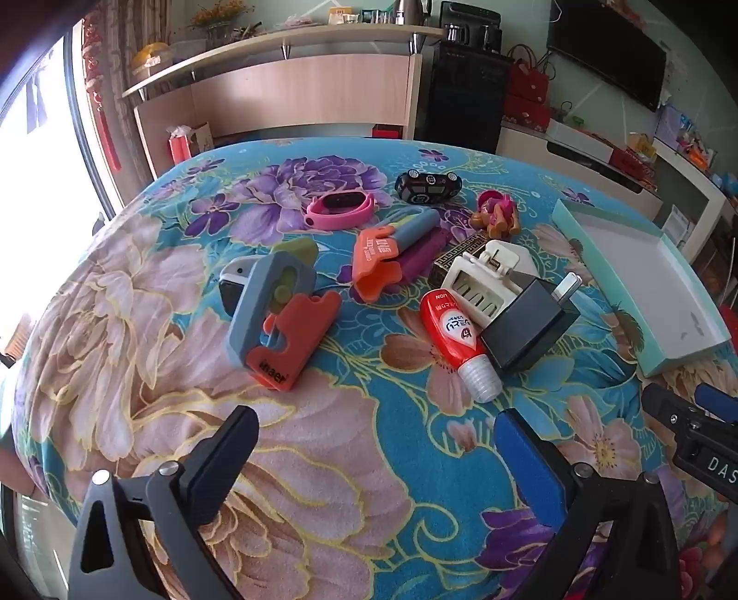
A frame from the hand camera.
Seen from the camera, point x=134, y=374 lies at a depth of 14.9 centimetres.
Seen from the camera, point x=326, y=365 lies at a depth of 16.0 centimetres.
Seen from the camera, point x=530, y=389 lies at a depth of 15.5 centimetres.
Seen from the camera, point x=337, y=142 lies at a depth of 39.2 centimetres.
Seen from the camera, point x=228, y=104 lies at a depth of 103.1 centimetres.
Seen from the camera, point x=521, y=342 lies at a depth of 13.9 centimetres.
